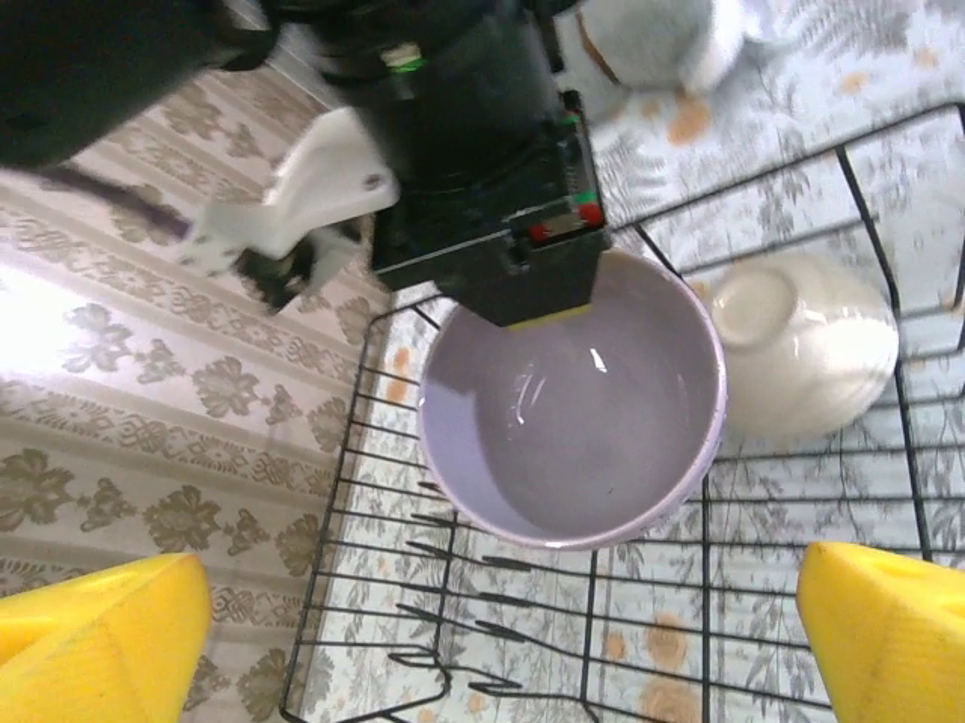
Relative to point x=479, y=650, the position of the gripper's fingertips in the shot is higher.
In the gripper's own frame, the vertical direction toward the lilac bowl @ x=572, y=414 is down.
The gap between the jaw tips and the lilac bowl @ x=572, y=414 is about 16.9 cm.
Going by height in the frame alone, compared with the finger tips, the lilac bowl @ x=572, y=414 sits higher.
